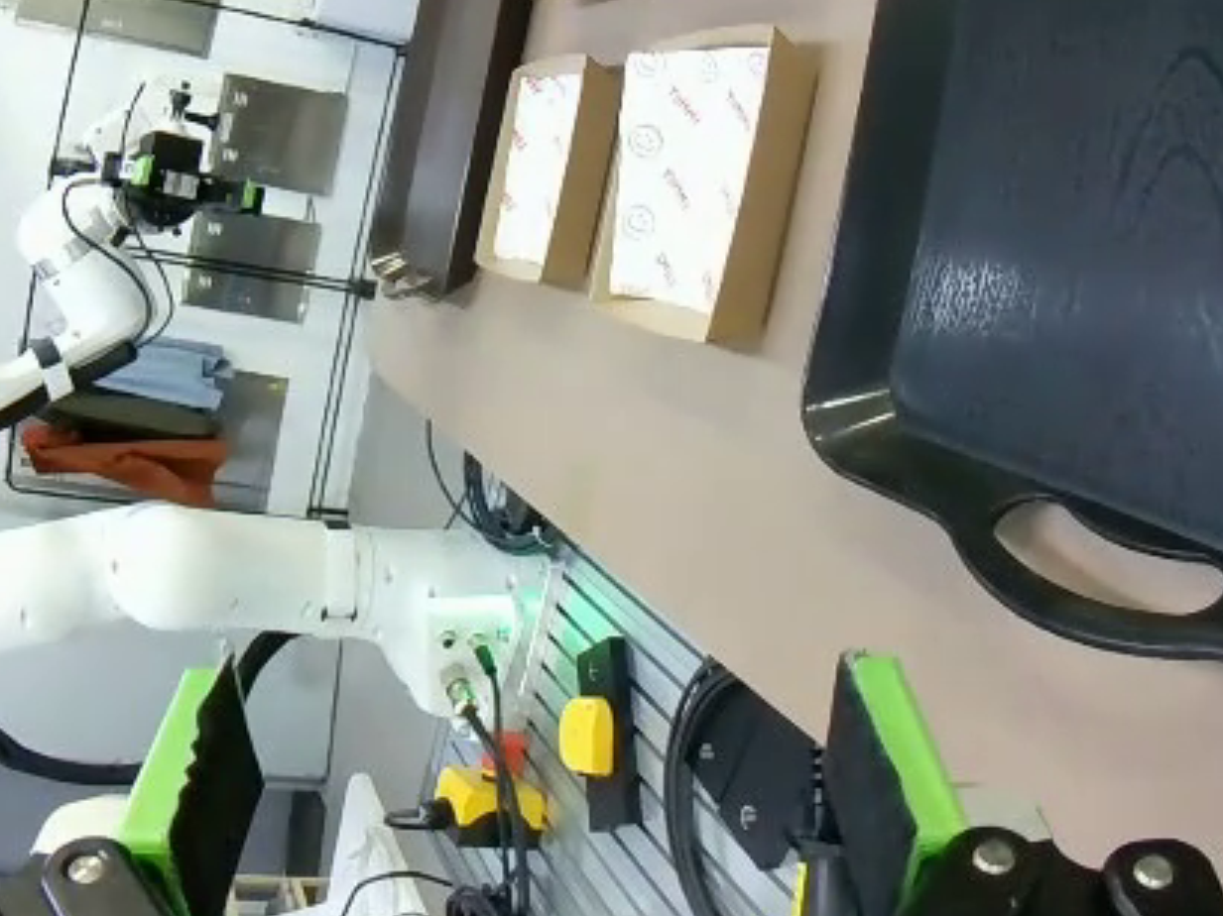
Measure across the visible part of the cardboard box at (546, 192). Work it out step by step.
Actual span ≈ 14.7 cm
Endpoints: (529, 282), (574, 57)
Apparent span = sqrt((574 - 529)^2 + (282 - 57)^2) = 229 px
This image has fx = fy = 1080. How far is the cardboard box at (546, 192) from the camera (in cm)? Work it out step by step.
Distance from the camera = focal length * actual span / apparent span = 1080 * 14.7 / 229 = 69.3 cm
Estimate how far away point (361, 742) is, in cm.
381.5
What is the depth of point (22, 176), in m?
3.774
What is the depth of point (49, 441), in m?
3.910
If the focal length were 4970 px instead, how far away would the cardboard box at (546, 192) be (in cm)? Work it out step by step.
Distance from the camera = focal length * actual span / apparent span = 4970 * 14.7 / 229 = 319.0 cm
